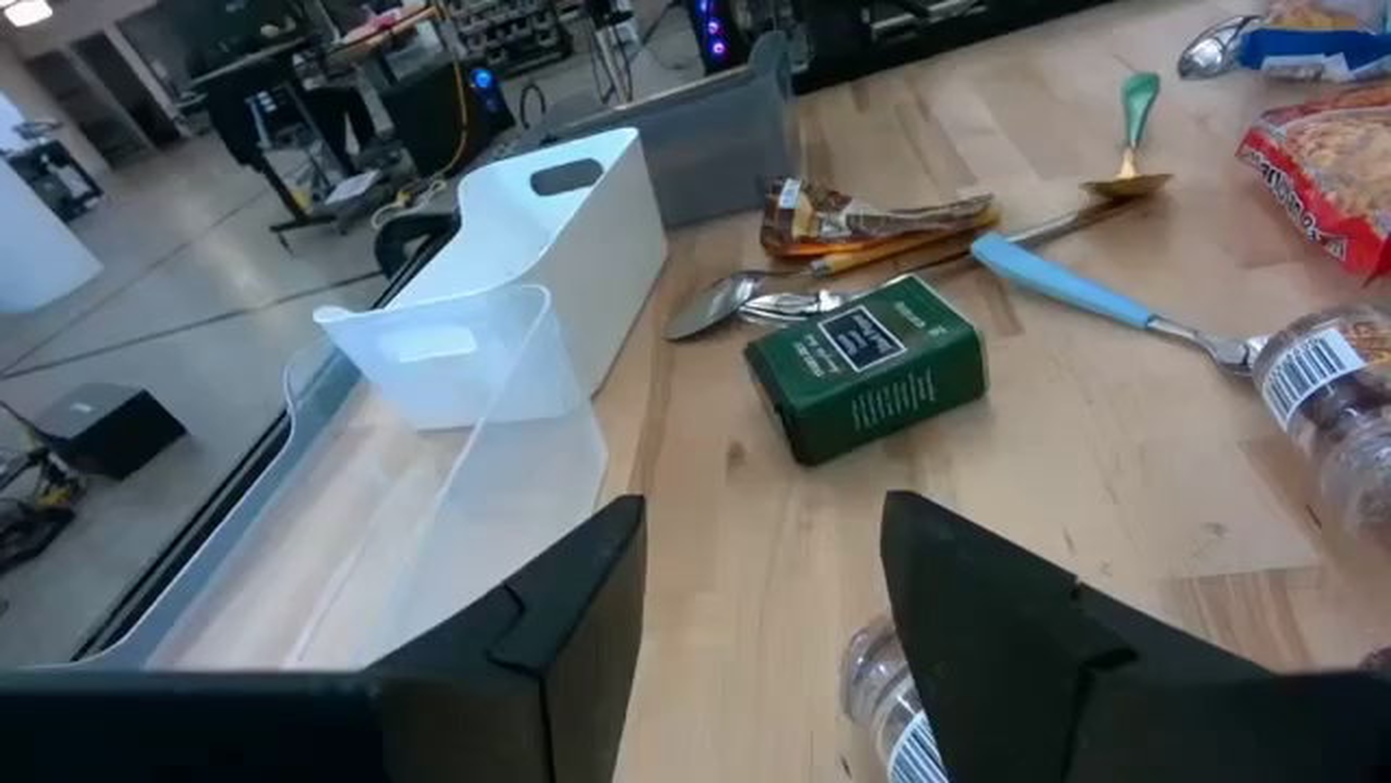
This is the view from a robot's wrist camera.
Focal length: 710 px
Operator: How wide is the green box, so I know how far to open the claw?
Options: 171 mm | 82 mm
Robot: 82 mm
Operator: Distance of the green box from the lens?
Options: 495 mm | 264 mm | 1733 mm | 926 mm
Robot: 264 mm
